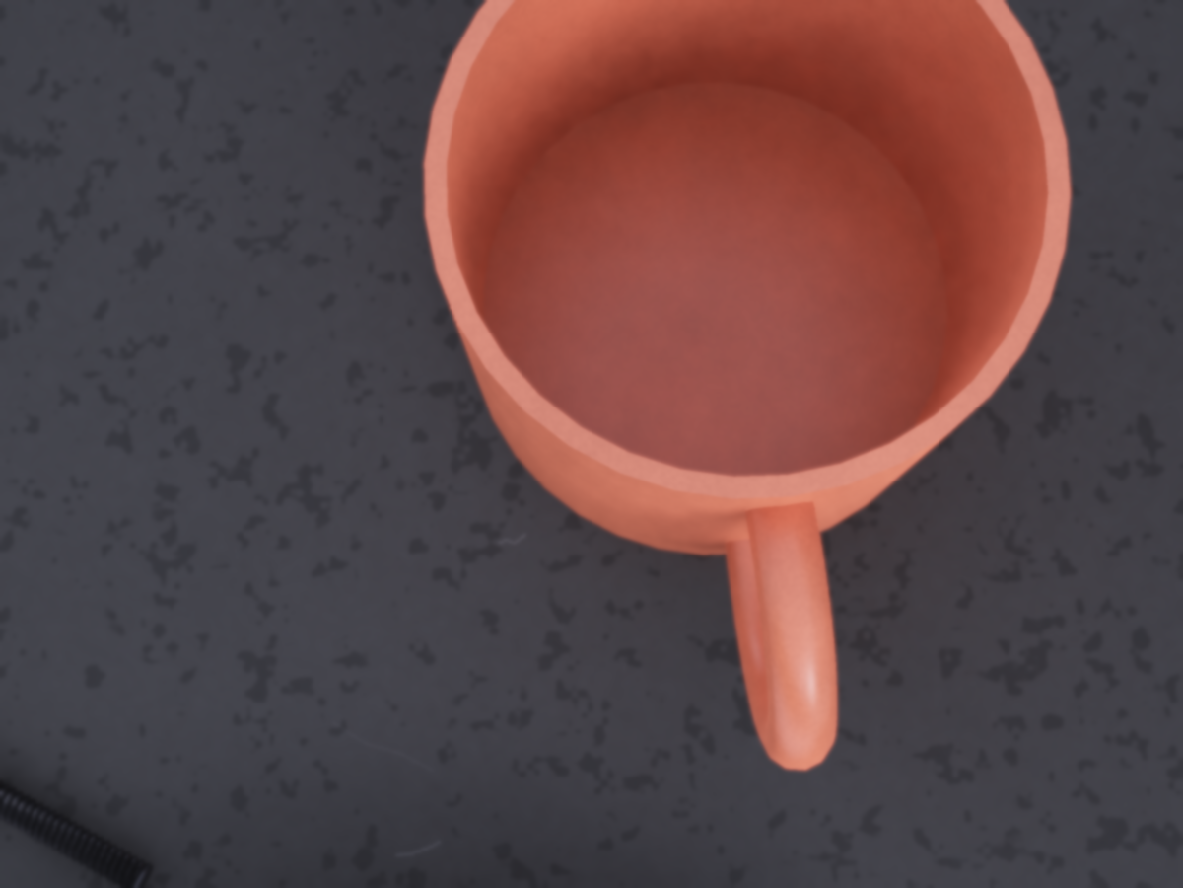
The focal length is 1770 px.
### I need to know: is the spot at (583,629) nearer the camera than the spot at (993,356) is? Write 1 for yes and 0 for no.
0

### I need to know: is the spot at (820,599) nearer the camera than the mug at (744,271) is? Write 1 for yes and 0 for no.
1

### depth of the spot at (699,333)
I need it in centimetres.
31.3 centimeters.

